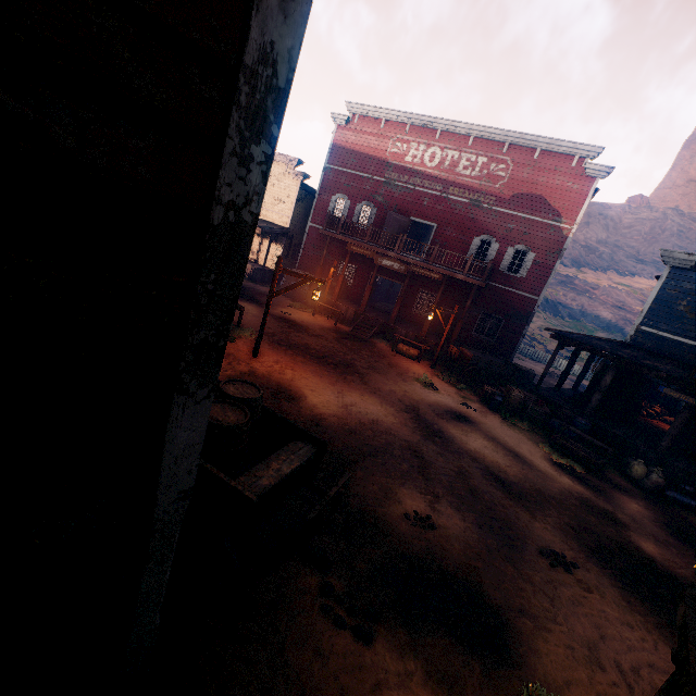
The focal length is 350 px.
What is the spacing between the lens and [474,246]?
2070 cm

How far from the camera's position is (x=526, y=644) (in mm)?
4871

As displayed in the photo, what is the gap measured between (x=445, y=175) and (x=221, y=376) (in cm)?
1851

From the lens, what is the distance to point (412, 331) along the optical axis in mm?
20453

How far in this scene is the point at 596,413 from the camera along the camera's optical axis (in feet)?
48.5

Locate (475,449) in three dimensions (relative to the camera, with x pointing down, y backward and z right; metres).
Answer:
(3.01, -10.30, 3.78)

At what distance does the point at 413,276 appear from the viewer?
22438 millimetres

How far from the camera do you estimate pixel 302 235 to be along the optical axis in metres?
27.6

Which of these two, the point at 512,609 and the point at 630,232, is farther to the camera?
the point at 630,232

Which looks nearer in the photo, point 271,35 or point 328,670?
point 271,35

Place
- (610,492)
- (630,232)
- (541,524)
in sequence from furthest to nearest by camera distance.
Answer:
(630,232)
(610,492)
(541,524)

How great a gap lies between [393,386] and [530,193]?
14.4 metres

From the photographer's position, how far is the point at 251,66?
1062mm

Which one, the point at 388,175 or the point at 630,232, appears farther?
the point at 630,232

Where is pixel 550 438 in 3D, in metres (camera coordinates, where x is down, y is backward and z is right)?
(3.49, -13.37, 7.79)

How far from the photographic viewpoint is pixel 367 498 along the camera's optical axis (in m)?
6.69

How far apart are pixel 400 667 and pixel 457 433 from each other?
7611mm

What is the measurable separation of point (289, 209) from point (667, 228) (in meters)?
74.7

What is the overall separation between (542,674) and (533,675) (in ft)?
0.46

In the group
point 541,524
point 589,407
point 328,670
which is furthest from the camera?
point 589,407

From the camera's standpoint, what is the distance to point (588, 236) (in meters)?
64.4

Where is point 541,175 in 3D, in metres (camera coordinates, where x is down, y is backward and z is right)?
(-9.41, -19.00, 10.54)

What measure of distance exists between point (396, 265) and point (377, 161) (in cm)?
805
